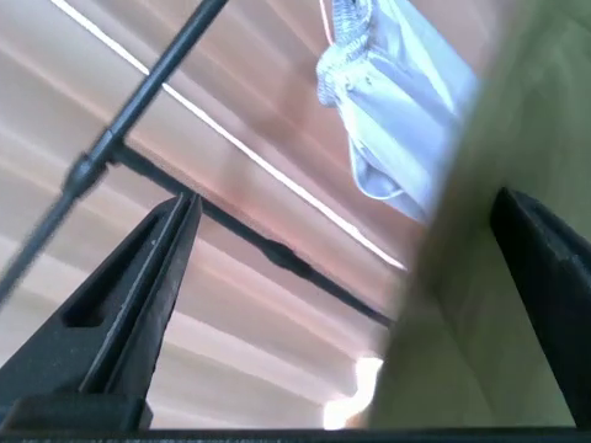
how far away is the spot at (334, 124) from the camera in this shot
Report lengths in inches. 36 inches from the camera.
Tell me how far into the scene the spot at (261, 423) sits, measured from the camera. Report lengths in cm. Roughly 119 centimetres.
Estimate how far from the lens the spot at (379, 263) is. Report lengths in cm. Roughly 112 centimetres.
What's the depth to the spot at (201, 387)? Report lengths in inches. Its depth is about 41 inches.
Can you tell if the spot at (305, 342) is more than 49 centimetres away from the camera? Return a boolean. True
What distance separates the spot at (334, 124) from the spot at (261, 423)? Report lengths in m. About 0.88 metres.
